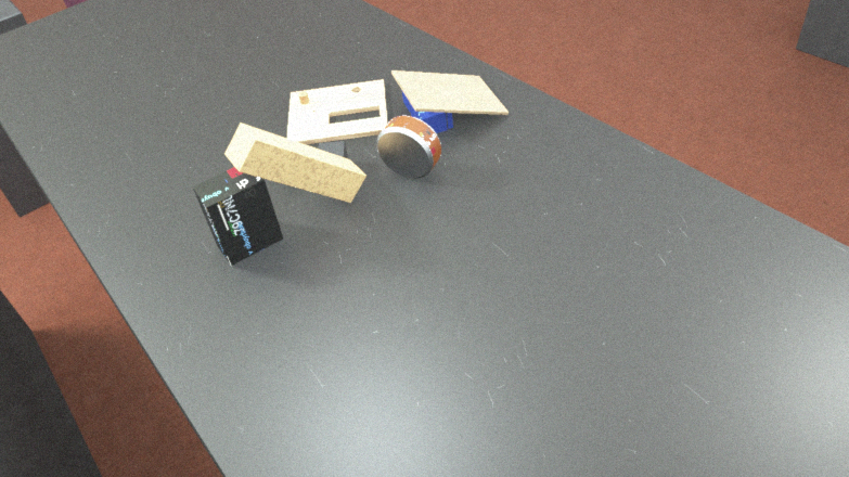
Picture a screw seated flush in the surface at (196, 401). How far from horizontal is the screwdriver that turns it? 90°
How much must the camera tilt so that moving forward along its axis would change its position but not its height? 45°
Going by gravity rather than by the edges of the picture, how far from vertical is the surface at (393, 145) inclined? 0°
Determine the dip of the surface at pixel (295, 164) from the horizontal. 90°
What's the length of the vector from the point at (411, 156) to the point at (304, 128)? 8.6 inches
